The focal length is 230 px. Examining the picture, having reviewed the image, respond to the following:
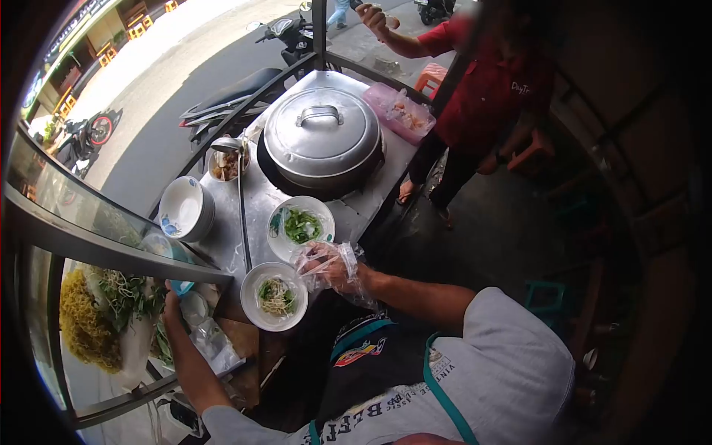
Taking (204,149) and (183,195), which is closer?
(183,195)

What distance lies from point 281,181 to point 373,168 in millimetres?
287

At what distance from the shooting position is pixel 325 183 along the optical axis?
67.0 centimetres

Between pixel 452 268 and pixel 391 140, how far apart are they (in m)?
1.299

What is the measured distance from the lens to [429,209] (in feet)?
5.600

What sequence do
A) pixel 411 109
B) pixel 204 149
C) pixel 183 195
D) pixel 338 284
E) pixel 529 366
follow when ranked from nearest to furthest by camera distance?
pixel 529 366, pixel 338 284, pixel 183 195, pixel 204 149, pixel 411 109

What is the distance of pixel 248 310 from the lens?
0.491 meters

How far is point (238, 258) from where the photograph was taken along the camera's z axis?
1.965 feet

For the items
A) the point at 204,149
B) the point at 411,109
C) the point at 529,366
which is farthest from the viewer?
the point at 411,109

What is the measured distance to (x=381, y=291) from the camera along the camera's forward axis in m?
0.369

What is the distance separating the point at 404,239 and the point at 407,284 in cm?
124.2

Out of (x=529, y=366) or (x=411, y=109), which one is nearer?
(x=529, y=366)

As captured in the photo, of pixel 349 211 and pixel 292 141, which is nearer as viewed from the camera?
pixel 292 141

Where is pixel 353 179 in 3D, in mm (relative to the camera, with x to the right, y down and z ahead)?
(-1, -112, 680)

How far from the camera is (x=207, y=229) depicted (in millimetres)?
564

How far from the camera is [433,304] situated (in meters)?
0.365

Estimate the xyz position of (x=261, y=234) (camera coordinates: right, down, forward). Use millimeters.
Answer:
(-269, 53, 629)

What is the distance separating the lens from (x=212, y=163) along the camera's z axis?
59.6cm

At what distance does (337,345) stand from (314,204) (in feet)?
1.308

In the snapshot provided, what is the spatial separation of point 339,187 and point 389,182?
6.05 inches

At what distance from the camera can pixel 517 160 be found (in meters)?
1.745

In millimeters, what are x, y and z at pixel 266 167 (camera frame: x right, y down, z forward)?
(-280, -156, 682)

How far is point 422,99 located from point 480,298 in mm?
633
